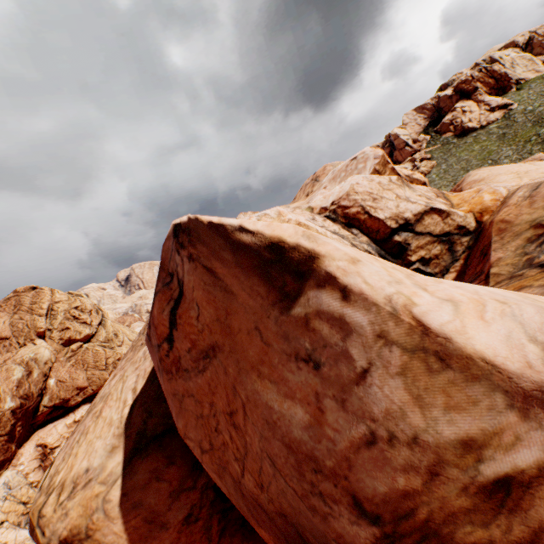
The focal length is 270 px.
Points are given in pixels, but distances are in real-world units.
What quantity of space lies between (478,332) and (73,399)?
212 feet

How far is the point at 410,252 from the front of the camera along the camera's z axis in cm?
1580

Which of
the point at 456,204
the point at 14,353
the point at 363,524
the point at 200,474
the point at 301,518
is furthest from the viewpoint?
the point at 14,353

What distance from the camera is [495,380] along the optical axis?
122 inches

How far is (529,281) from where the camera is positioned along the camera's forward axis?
30.7ft

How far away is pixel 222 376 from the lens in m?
5.89

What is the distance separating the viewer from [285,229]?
15.2ft

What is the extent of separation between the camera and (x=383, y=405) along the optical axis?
3682 millimetres

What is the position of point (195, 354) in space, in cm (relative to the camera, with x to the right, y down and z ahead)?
(-182, 196, 651)

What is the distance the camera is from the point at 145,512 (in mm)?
8789

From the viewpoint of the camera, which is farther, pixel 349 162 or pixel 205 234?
pixel 349 162

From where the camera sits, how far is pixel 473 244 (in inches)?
612

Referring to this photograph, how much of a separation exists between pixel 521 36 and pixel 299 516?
109 metres

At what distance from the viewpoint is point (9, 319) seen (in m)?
50.0

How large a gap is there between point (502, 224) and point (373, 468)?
1414 cm

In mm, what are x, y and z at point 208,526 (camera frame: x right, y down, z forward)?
(-2117, 8511, 9094)

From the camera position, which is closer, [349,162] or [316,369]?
[316,369]

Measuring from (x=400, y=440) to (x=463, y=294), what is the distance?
90.5 inches

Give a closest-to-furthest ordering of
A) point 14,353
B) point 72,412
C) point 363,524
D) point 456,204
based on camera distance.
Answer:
1. point 363,524
2. point 456,204
3. point 14,353
4. point 72,412

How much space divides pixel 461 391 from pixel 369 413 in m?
1.19

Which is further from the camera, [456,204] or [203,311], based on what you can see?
[456,204]

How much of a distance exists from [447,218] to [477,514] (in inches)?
621

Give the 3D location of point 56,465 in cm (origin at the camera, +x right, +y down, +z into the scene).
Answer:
(-850, 763, 1073)
